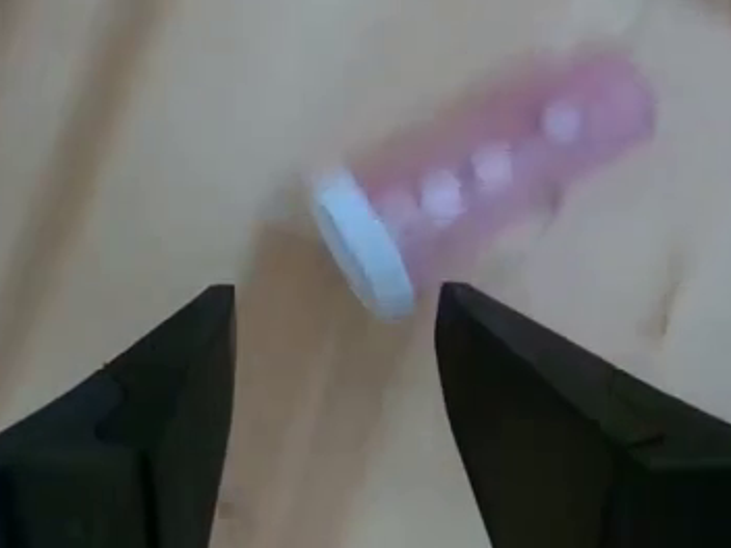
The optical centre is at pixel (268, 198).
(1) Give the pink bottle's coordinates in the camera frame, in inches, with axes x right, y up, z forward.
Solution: 1.6, 0.2, 5.5
